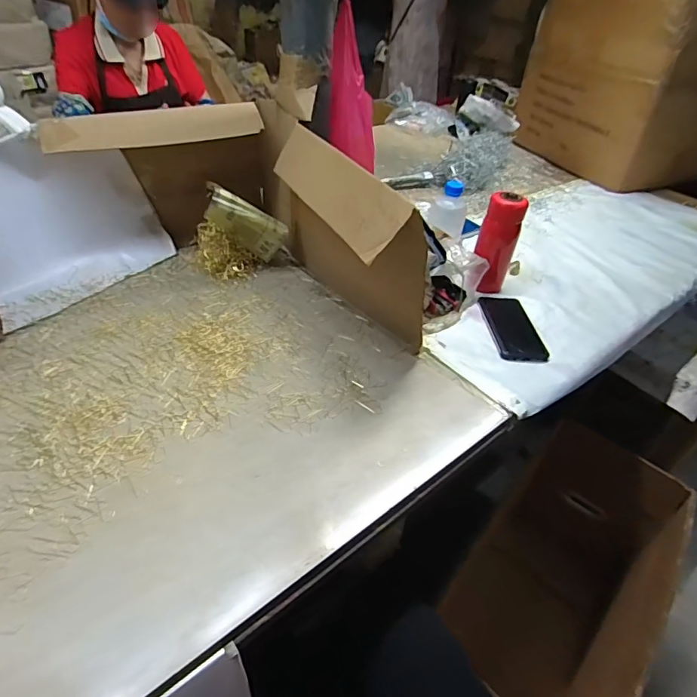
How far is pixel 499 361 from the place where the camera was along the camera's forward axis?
0.724 m

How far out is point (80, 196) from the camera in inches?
33.29

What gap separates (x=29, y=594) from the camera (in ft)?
1.393

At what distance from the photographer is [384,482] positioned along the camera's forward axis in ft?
1.769

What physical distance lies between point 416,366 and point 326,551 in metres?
0.316

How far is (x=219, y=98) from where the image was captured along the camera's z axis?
98.45 inches

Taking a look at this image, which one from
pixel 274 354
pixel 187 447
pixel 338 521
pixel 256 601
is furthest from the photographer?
pixel 274 354

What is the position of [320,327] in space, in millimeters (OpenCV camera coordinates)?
(-47, -36, 763)

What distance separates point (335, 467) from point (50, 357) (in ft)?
1.530

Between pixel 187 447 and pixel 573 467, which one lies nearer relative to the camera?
pixel 187 447

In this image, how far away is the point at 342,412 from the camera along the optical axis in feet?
2.026

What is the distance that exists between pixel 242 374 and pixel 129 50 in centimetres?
124.1

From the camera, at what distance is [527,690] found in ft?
4.195

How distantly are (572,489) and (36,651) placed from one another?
1.148 metres

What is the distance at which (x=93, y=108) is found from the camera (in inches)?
52.98

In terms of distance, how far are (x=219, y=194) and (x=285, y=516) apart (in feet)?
1.827

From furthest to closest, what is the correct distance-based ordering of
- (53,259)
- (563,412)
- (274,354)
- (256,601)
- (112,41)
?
(112,41), (563,412), (53,259), (274,354), (256,601)

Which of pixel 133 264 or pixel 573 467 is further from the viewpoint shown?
pixel 573 467

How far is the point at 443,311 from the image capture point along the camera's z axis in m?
0.808

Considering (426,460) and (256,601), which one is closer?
(256,601)

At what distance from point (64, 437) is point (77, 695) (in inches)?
11.42

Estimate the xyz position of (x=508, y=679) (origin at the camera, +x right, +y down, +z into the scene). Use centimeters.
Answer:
(46.3, 96.0, 130.9)

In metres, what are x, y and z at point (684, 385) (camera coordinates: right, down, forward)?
(0.790, 0.088, 1.061)
